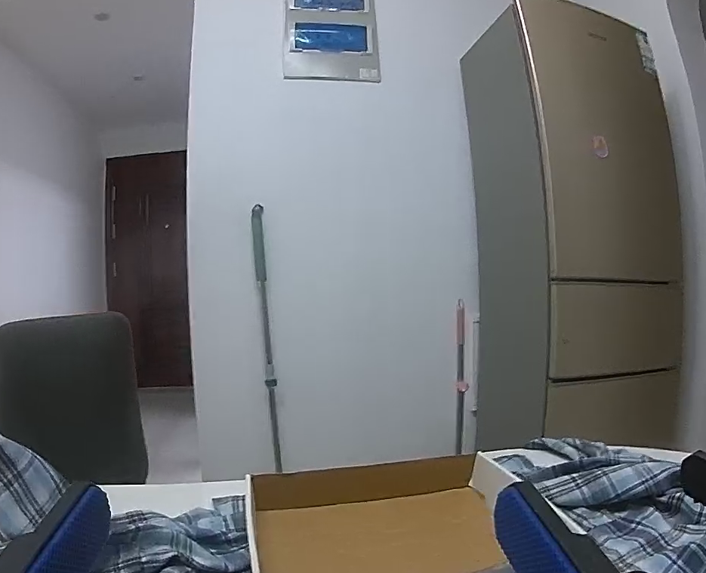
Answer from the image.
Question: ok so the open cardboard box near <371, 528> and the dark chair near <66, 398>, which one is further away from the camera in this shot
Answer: The dark chair

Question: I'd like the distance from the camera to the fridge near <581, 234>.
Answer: 1.08 meters

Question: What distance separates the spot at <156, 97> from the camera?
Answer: 3.28 meters

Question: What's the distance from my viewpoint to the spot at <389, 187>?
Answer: 1.51 meters

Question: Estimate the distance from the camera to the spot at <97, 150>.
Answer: 3.62 meters

